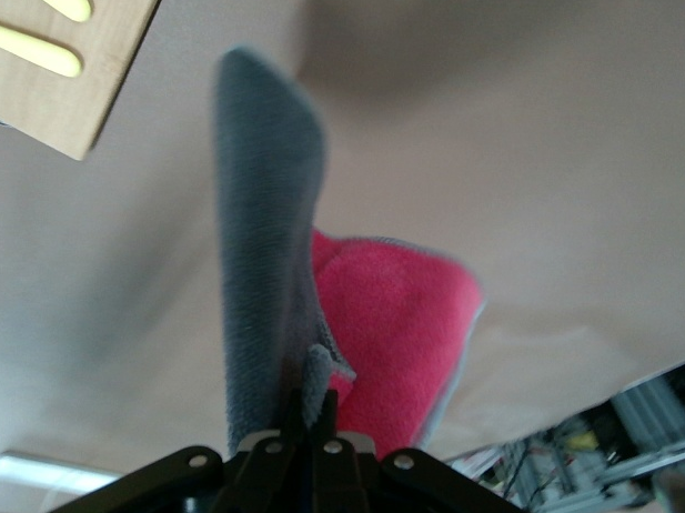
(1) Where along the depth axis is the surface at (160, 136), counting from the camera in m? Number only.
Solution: 0.405
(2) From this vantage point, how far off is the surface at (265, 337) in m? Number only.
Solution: 0.159
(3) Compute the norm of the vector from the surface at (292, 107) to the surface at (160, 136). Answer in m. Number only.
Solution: 0.238
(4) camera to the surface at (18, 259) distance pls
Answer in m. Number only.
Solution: 0.502
